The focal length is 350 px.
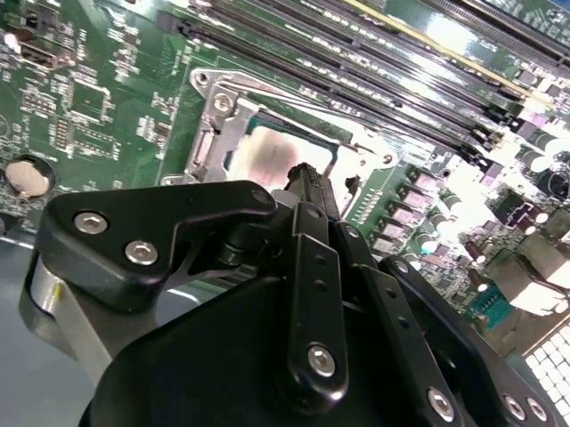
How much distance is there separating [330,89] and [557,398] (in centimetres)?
18.8

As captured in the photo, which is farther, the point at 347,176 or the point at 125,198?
the point at 347,176

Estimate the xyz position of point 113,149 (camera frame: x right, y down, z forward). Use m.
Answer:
(-0.084, -0.031, 0.173)

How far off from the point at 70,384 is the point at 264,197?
0.224 metres

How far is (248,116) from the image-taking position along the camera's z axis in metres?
0.158

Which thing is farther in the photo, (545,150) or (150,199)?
(545,150)

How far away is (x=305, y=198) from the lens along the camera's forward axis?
0.465ft

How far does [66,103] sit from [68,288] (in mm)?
127

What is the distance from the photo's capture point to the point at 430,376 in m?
0.072

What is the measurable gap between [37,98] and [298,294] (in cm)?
16.0

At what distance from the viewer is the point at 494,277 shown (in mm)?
202

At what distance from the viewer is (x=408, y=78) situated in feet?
0.504

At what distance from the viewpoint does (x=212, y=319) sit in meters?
0.071

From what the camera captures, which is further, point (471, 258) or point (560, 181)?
point (471, 258)

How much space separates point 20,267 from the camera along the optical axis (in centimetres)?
18.5

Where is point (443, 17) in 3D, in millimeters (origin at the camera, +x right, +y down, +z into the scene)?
(65, -78, 141)

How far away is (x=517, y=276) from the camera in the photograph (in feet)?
0.616

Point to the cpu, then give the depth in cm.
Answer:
(268, 159), 16.7 cm
